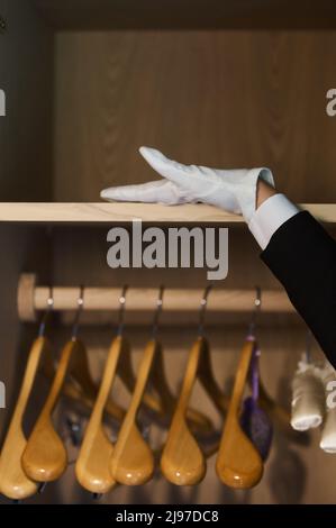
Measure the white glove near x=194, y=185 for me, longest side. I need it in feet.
Approximately 0.7 ft
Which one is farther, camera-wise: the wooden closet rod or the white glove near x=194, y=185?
The wooden closet rod
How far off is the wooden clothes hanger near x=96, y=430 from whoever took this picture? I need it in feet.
Approximately 5.1 ft
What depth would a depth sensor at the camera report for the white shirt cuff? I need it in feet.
Approximately 4.5 ft
